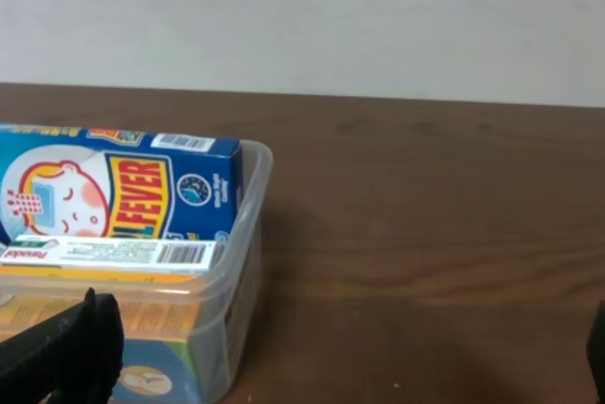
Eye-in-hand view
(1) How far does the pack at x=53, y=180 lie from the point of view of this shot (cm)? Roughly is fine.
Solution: 29 cm
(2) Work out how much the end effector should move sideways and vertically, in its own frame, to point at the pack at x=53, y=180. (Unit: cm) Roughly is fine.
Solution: 19 cm left, 6 cm down
